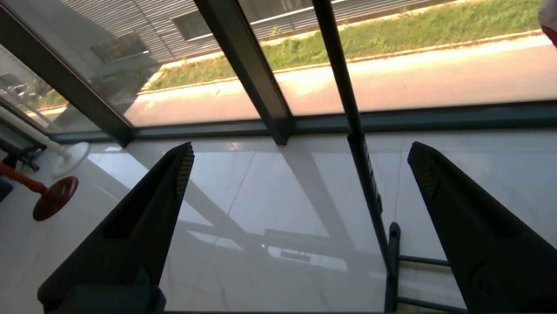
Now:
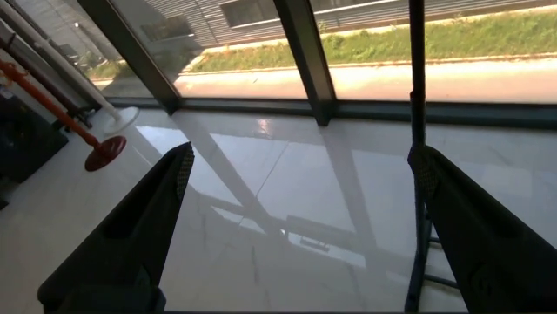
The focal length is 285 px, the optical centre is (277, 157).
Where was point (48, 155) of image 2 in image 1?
out of view
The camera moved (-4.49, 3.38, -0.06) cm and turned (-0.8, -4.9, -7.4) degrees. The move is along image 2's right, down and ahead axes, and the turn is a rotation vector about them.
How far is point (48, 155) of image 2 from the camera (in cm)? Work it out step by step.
Same point in image 1: out of view, so can't triangulate
Estimated depth ~ 206.7 cm
